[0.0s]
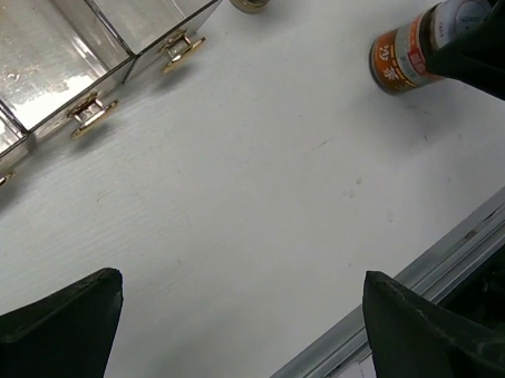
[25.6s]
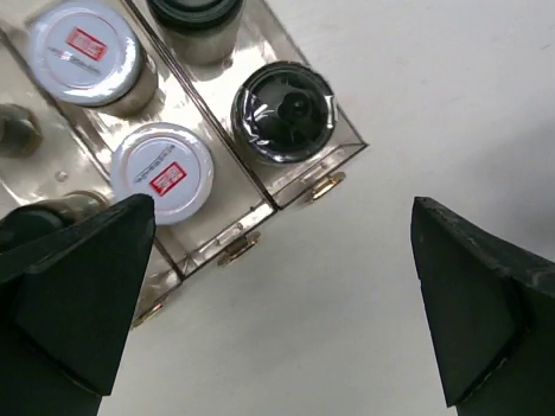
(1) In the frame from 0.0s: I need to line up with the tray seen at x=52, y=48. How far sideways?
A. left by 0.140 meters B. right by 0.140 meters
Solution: A
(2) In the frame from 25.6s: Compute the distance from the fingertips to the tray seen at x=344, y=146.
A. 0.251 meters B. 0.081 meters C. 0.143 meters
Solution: A
